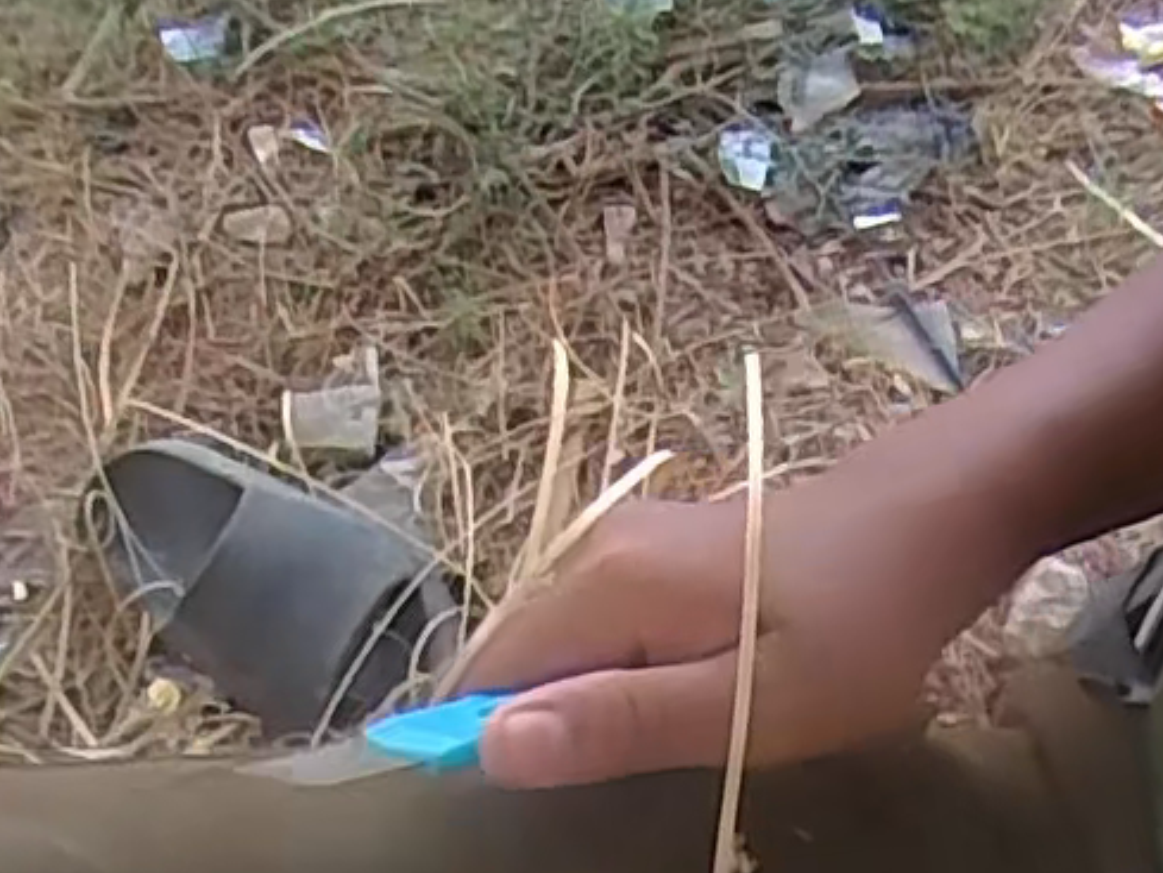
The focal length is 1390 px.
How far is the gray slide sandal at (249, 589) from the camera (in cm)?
77.7
